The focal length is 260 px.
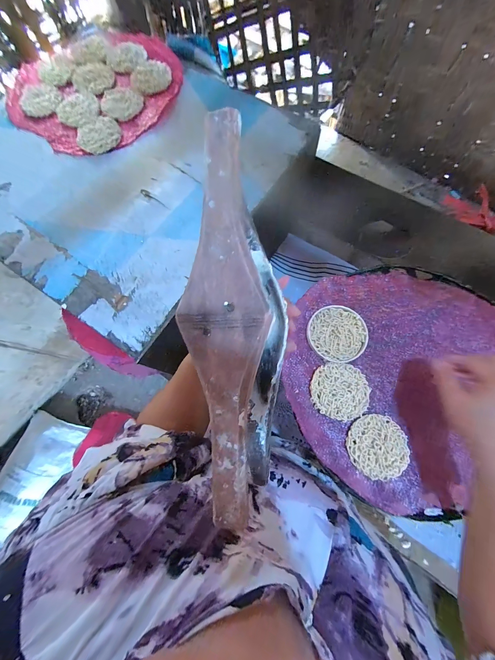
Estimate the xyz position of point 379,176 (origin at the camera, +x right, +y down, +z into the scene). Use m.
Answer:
(0.313, -0.364, 0.611)

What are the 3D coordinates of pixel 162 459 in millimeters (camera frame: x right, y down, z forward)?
(-82, 123, 245)

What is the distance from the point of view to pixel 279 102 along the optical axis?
621 mm

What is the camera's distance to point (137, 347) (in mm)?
367

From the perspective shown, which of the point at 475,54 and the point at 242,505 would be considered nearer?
the point at 242,505

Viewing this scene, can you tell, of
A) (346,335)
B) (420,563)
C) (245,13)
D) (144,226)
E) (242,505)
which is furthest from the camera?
(245,13)

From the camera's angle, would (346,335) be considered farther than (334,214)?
No

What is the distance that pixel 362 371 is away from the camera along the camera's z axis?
381 mm

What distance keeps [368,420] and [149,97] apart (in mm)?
682

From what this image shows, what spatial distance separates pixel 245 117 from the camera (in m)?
0.485

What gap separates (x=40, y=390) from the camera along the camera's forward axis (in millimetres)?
1220

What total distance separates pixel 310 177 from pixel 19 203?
22.81 inches

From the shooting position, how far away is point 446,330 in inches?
15.24

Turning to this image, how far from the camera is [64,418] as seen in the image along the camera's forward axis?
52.56 inches

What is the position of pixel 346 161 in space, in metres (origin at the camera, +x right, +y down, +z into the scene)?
(0.242, -0.414, 0.629)

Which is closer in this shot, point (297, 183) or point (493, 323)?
point (493, 323)

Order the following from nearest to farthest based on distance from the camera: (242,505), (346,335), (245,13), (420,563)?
(242,505) < (346,335) < (420,563) < (245,13)

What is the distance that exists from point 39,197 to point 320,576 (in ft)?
2.157

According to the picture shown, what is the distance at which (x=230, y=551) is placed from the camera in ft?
0.661

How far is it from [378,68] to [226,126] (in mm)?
601

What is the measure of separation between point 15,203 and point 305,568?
661 mm

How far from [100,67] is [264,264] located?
2.120ft

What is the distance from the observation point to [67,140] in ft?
1.551
